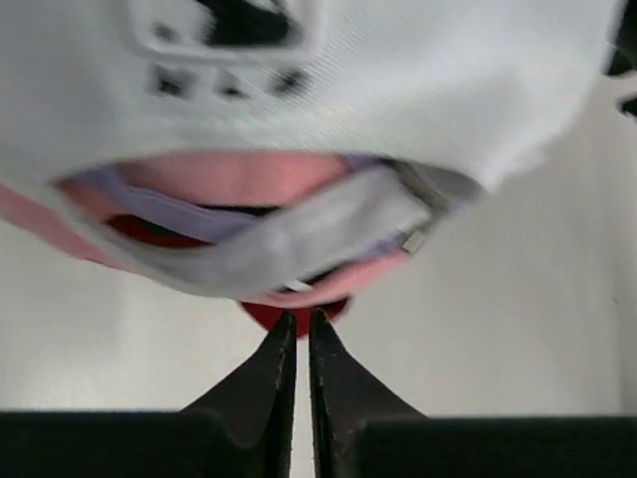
In this picture, how far from the camera is the surface at (612, 359)?
About 0.546 m

i need the depth for the surface at (330, 359)
About 0.104 m

The surface at (265, 217) or the surface at (136, 317): which one is nearer the camera?
The surface at (265, 217)

the depth at the surface at (250, 58)?
About 0.091 m

Taking 0.3 m as the threshold, is the surface at (294, 212) beyond it from the camera? Return a boolean.
False

